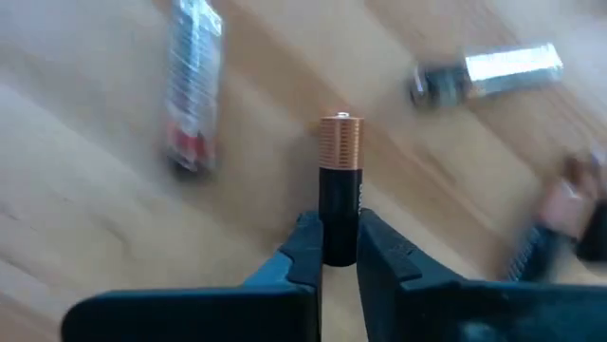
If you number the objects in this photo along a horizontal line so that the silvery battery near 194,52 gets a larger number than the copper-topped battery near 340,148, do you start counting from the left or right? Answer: Right.
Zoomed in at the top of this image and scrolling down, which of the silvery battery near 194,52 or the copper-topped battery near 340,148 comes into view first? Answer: The silvery battery.
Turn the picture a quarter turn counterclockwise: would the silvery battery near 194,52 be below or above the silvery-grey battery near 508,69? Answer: Below.
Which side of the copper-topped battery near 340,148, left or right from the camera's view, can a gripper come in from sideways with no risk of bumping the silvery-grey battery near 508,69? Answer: Left.
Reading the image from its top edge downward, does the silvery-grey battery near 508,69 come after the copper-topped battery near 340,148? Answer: No.
